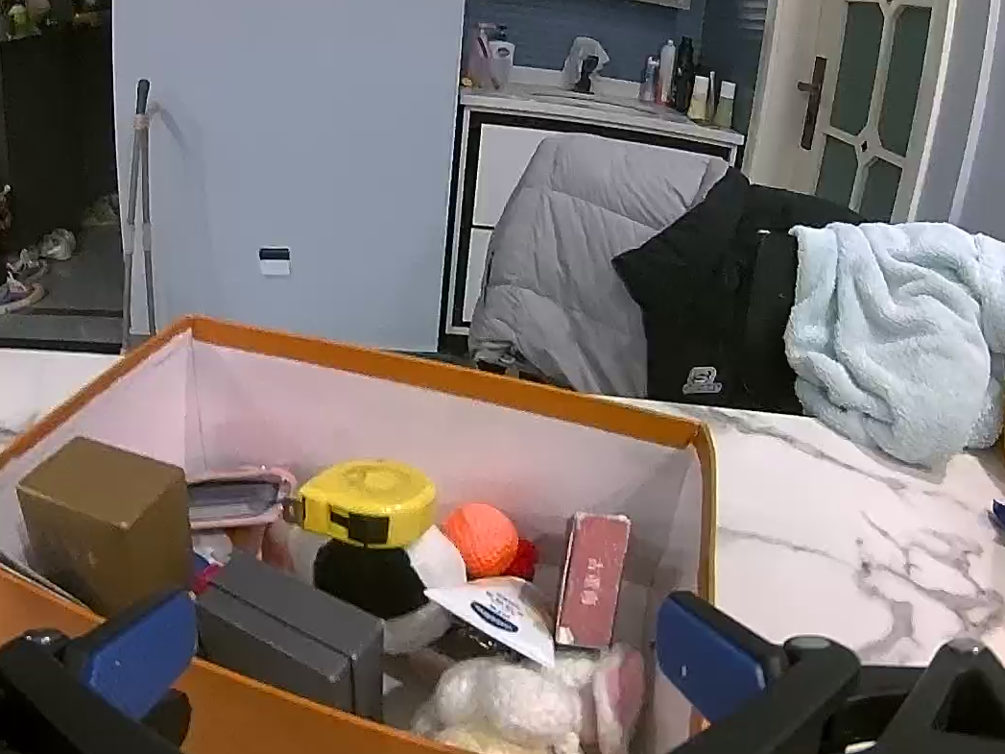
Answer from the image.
Q: If you nudge a selection box from the yellow tape measure to the pink packet at (593, 579) on this image using arrow keys, do you press right or left? Answer in JSON.
A: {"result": "right"}
Q: Two claims: the pink packet at (593, 579) is to the left of the yellow tape measure, or the pink packet at (593, 579) is to the right of the yellow tape measure, from the camera's view. Which direction appears in the true claim: left or right? Answer in JSON.
A: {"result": "right"}
Q: To check whether a tray fits between them, you run a ruler from the black-and-white plush toward the pale blue fleece. Which way in the picture does it point, right or left? Answer in JSON.
A: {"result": "right"}
Q: Suppose the image is mirrored top-to-bottom; is the white fluffy toy then positioned lower in it than the yellow tape measure? Answer in JSON.
A: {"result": "no"}
Q: Which of the image's two halves, left or right, should you print if you want the pale blue fleece out of the print? Answer in JSON.
A: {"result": "left"}
